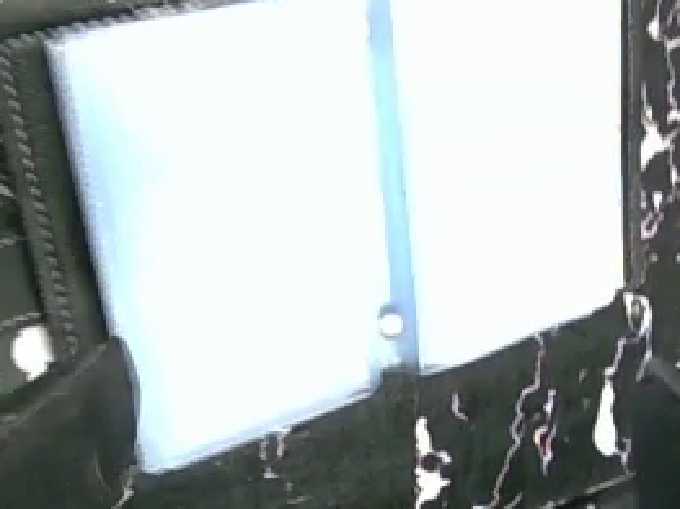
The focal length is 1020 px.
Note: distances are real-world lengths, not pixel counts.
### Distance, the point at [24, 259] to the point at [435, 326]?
97 mm

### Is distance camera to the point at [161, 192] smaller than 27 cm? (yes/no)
yes

